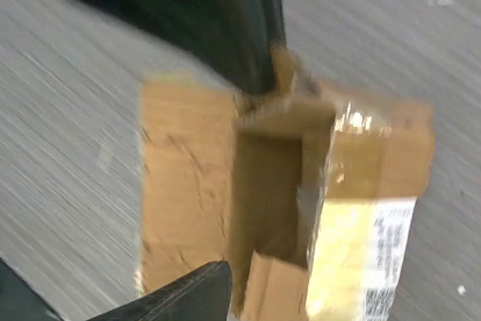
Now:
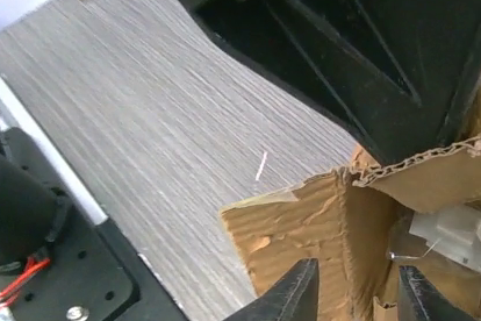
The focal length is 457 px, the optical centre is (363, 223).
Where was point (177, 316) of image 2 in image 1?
[38, 304]
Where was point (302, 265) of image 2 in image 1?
moved
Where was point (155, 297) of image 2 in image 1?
[14, 288]
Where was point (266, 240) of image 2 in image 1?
moved
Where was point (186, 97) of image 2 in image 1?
[19, 82]
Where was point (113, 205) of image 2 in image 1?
out of view
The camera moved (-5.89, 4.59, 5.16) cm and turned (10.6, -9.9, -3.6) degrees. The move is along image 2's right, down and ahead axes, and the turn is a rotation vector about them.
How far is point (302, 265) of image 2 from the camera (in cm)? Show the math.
Same point in image 1: it moved, so can't triangulate
Estimated depth ≈ 14.3 cm
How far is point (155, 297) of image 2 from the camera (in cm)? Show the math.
Same point in image 1: (14, 288)
Lens distortion: too large to triangulate
Estimated depth ≈ 28.6 cm
